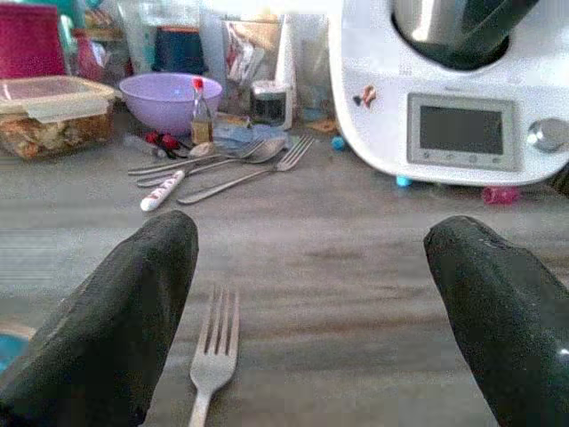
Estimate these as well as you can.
The camera is separated from pixel <508, 190> by 0.37 m.
From where the picture was taken, pixel <407, 195> is about 0.38 m away.
Seen from the camera, pixel <166, 301> lies at a depth of 0.08 m.
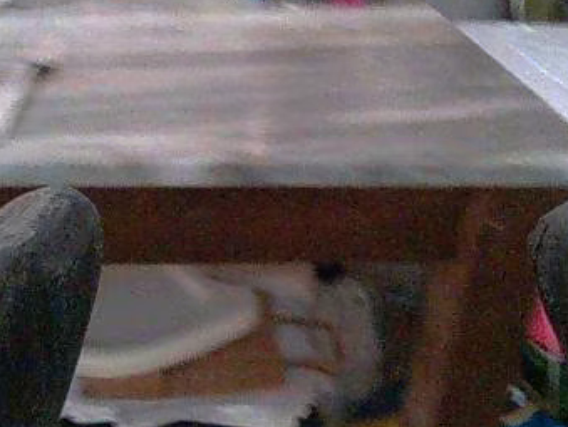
The camera is separated from pixel <29, 310> by 0.07 m.
From where the picture was taken, pixel <493, 67> is about 0.54 m away.
Seen from the camera, pixel <284, 67> lies at a depth of 0.51 m.
